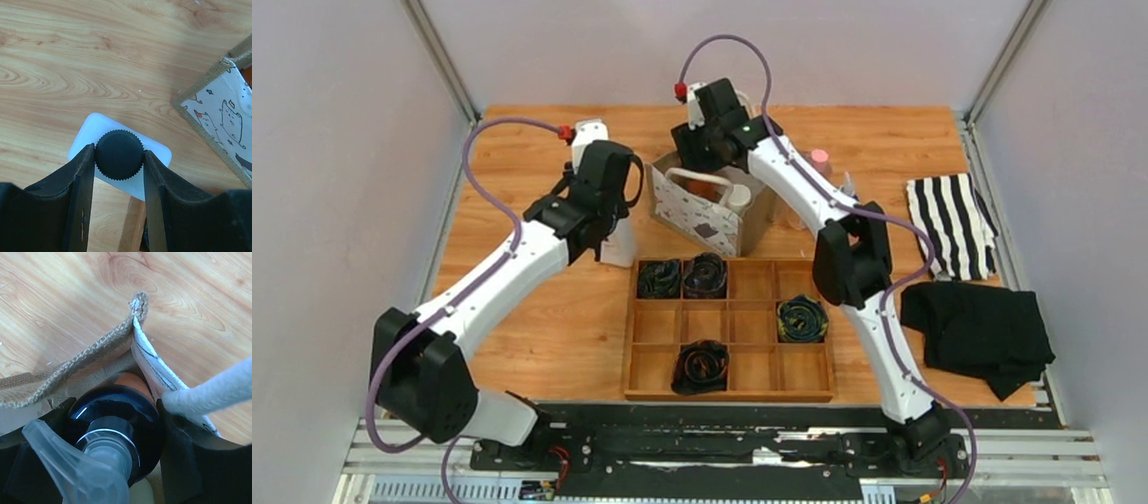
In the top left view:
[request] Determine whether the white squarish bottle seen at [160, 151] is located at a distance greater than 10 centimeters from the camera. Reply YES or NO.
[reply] YES
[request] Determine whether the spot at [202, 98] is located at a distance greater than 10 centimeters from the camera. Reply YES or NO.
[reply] YES
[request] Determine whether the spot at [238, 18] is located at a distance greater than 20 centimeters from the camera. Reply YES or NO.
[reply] YES
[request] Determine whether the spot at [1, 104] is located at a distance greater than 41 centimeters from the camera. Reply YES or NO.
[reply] NO
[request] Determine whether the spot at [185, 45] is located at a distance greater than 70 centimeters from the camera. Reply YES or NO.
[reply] NO
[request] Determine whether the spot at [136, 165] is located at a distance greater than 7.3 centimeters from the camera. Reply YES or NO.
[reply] YES
